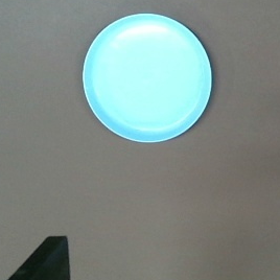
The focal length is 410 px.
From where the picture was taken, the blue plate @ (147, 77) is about 0.597 metres away.
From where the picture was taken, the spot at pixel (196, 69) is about 0.577 metres away.
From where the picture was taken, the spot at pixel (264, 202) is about 0.611 metres away.
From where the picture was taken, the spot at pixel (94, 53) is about 0.598 metres away.
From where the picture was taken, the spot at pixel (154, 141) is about 0.602 metres away.
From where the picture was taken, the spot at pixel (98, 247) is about 0.680 metres away.
